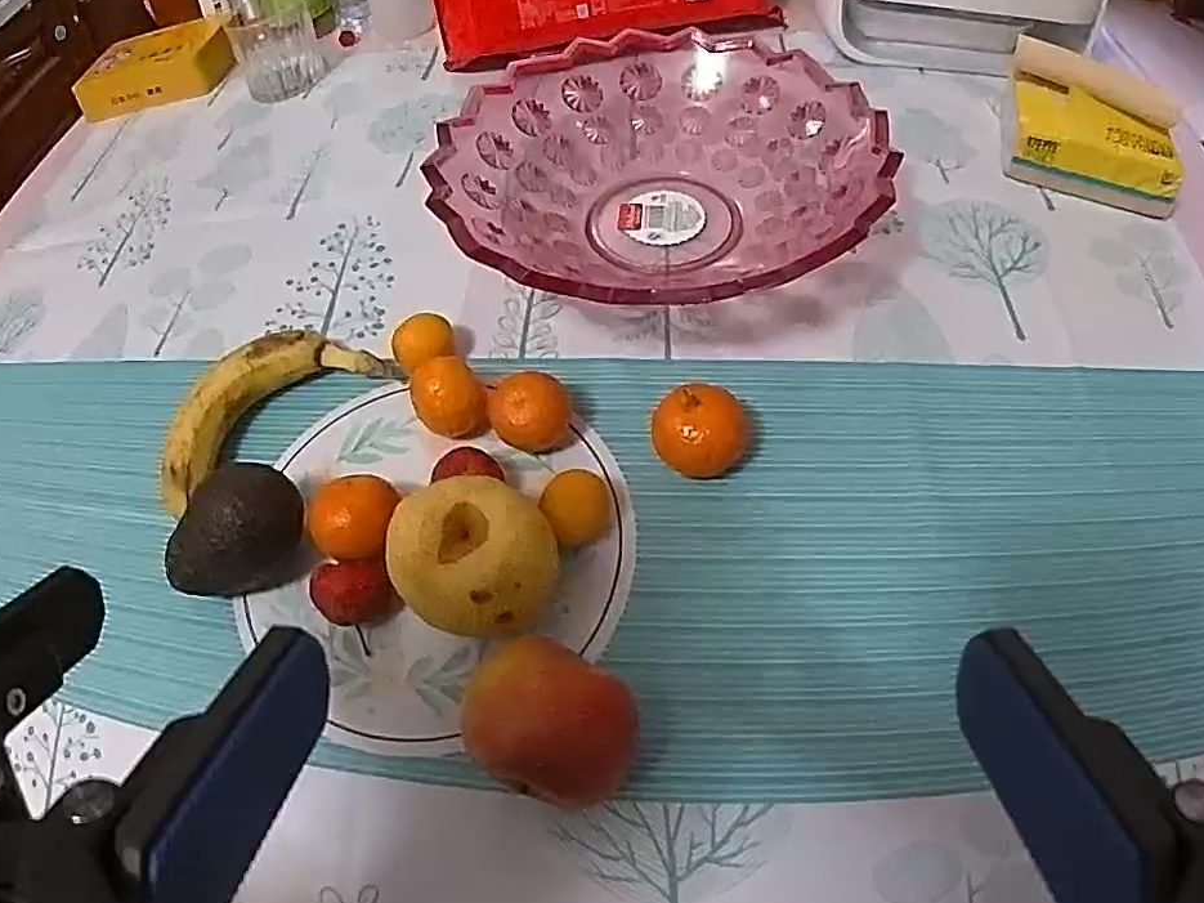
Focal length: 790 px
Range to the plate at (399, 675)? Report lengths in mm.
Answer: 326 mm
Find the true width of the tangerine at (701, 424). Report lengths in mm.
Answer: 45 mm
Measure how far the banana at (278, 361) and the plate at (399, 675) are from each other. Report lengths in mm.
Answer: 193 mm
